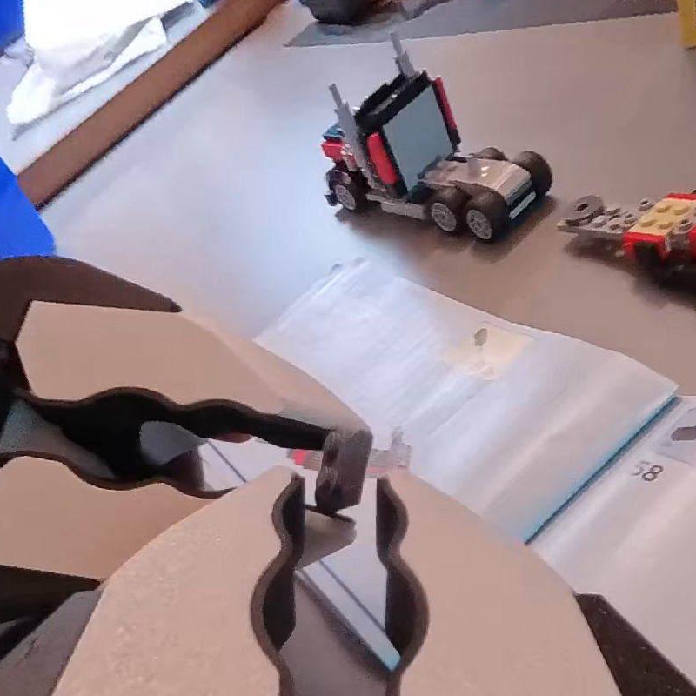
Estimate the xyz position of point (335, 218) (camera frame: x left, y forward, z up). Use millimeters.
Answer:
(7, 427, 65)

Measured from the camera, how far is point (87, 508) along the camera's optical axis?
5.97 inches

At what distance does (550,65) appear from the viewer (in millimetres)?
442

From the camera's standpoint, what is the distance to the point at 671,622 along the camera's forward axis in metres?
0.168

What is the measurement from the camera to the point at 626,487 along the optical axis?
0.204 metres

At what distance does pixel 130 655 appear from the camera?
7.8 cm

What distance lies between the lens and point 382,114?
0.350 meters

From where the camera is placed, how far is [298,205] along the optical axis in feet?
1.520

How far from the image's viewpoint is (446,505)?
11.2 cm

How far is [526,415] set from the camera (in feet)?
0.799
